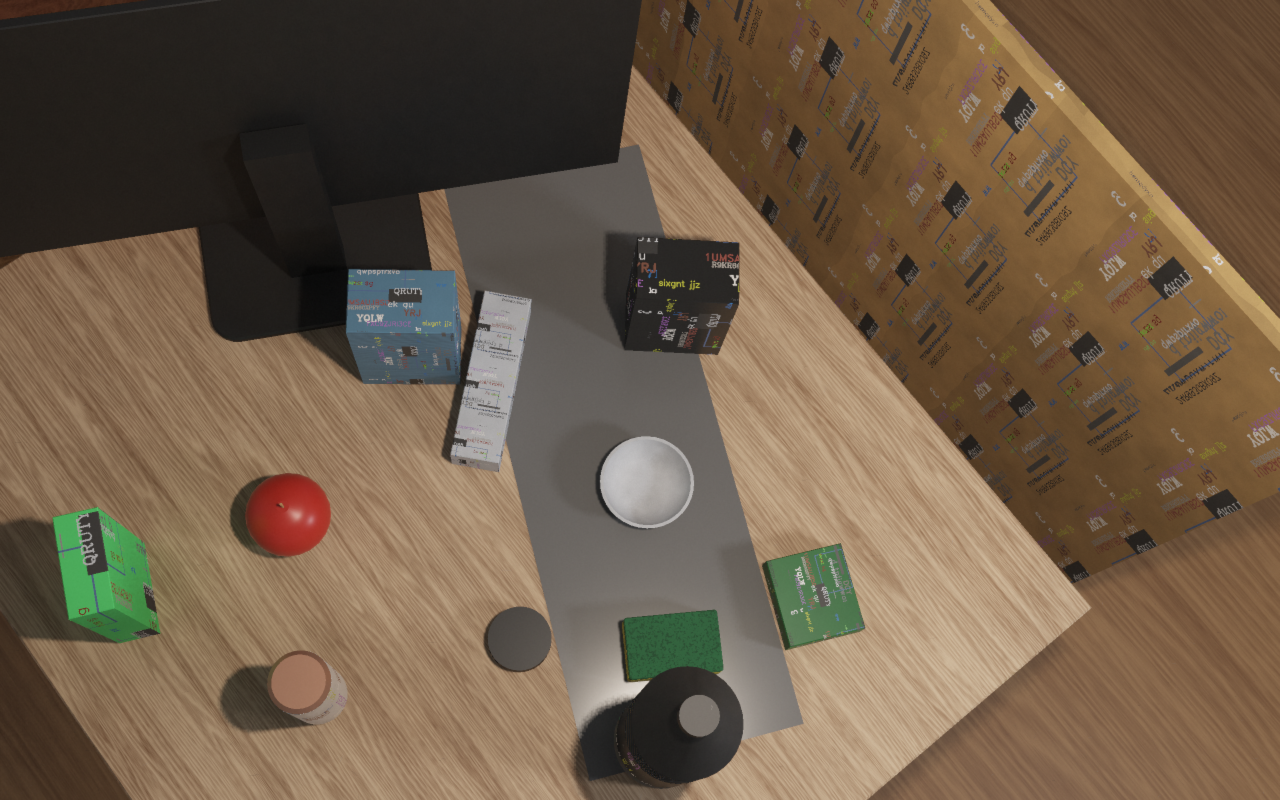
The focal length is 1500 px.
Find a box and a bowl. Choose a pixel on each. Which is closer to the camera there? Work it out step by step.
Box: pixel (404, 326), depth ≈ 131.8 cm
Bowl: pixel (647, 482), depth ≈ 145.6 cm
Comparison: 131.8 < 145.6
Closer to the camera: box
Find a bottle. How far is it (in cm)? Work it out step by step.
Position in the image: (679, 728)
Opposite edges: (640, 691), (718, 770)
Apparent size = sqrt((718 - 640)^2 + (770 - 691)^2) = 111 px
Physical size ≈ 8.5 cm
Distance from the camera = focal length * physical size / apparent size = 1500 * 8.5 / 111 = 114.9 cm
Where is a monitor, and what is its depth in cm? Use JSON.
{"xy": [295, 130], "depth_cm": 123.2}
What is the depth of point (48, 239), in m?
1.348
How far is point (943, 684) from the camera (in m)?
1.429
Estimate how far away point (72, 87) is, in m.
1.111
